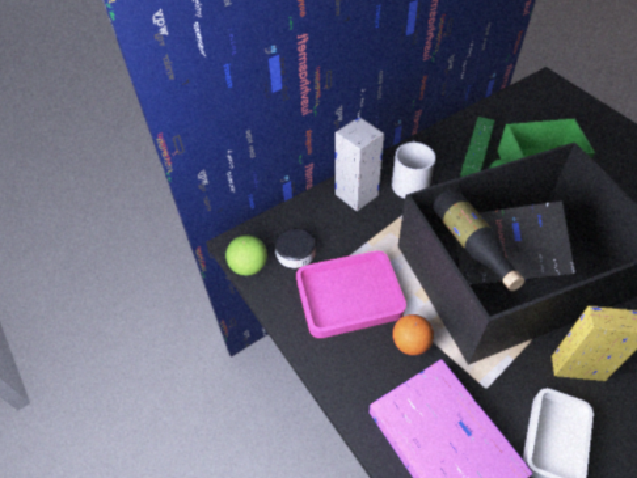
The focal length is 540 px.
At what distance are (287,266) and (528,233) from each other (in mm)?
488

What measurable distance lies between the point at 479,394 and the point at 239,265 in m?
0.518

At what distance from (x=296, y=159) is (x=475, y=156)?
0.439 m

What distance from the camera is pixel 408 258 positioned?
1136mm

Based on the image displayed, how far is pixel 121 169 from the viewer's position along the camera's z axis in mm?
2416

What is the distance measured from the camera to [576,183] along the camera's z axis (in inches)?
45.12

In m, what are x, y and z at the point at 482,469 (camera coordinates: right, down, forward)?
(0.262, 0.368, 0.856)

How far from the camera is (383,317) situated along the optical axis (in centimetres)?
104.3

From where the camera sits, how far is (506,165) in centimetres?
108.1

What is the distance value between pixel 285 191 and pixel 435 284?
0.540 metres

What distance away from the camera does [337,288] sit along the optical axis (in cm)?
111.0

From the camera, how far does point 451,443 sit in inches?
34.73

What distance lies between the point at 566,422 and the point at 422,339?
0.285m

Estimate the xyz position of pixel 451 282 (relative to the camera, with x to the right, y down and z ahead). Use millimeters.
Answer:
(239, 78, 960)

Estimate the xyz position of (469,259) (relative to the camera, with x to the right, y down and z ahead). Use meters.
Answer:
(0.293, 0.041, 1.035)

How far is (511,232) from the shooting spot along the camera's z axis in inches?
40.16

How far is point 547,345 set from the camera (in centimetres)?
102.5
